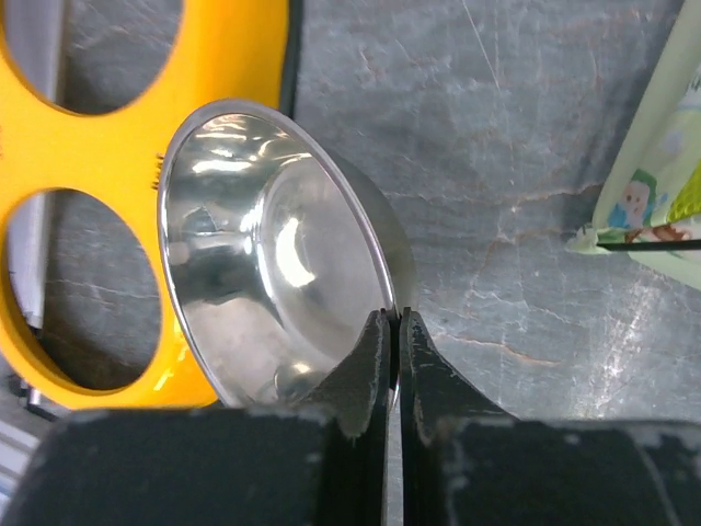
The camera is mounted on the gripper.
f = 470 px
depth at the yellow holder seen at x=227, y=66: 249 mm
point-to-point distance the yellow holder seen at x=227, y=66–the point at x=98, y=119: 80 mm
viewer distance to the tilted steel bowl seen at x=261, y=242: 211 mm
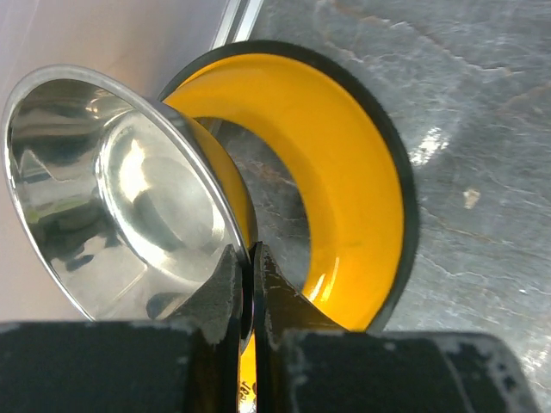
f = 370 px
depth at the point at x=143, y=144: 179 mm
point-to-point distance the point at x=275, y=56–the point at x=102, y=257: 145 mm
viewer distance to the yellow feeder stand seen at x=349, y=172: 181 mm
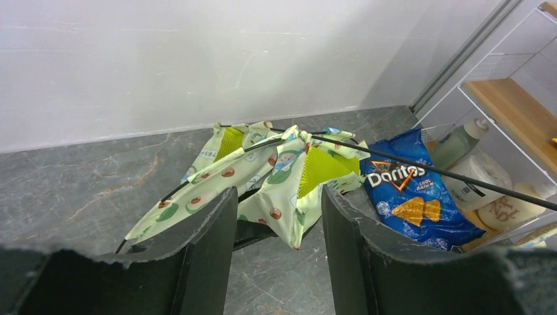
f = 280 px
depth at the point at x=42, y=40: 388 mm
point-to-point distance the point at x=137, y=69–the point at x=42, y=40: 124 mm
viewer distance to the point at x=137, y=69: 476 mm
